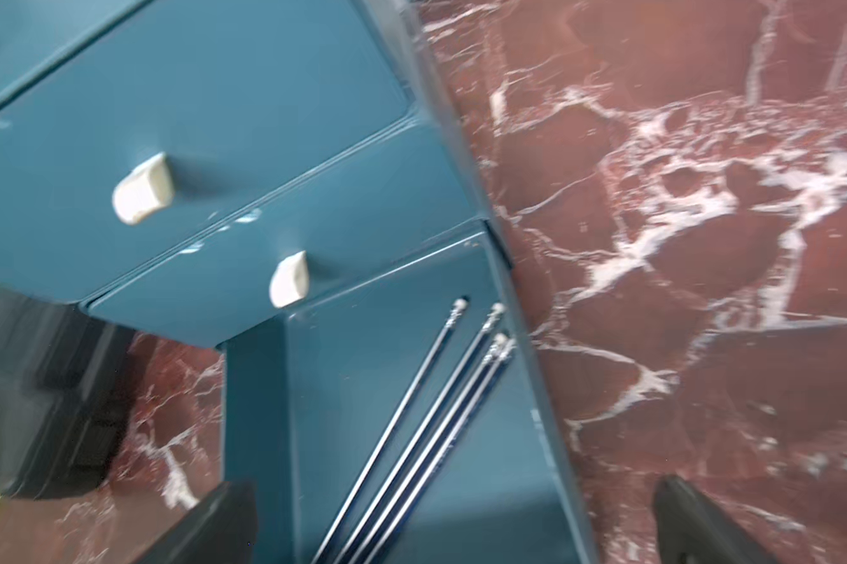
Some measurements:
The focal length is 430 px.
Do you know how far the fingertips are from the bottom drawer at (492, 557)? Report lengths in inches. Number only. 6.6
